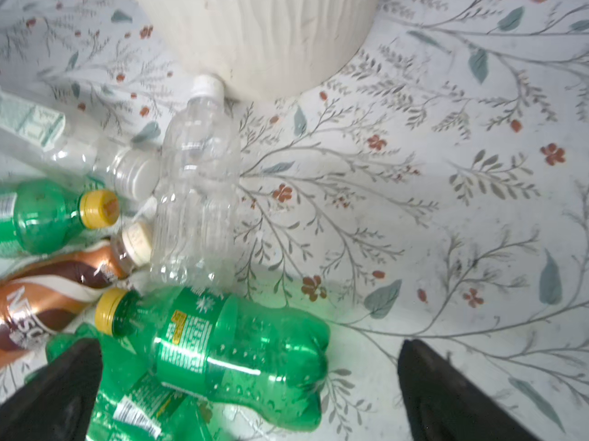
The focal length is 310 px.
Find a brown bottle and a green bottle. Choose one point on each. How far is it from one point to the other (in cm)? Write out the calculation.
Brown bottle: pixel (8, 317), depth: about 21.2 cm
Green bottle: pixel (234, 351), depth: about 17.7 cm
Gap across the image: about 15.7 cm
Depth gap = 21.2 - 17.7 = 3.5 cm
Distance = sqrt(gap across the image^2 + depth gap^2) = sqrt(15.7^2 + 3.5^2) = 16.1 cm
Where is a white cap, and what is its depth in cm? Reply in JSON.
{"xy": [207, 83], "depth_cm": 25.9}
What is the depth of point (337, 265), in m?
0.238
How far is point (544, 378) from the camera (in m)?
0.194
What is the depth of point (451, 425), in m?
0.073
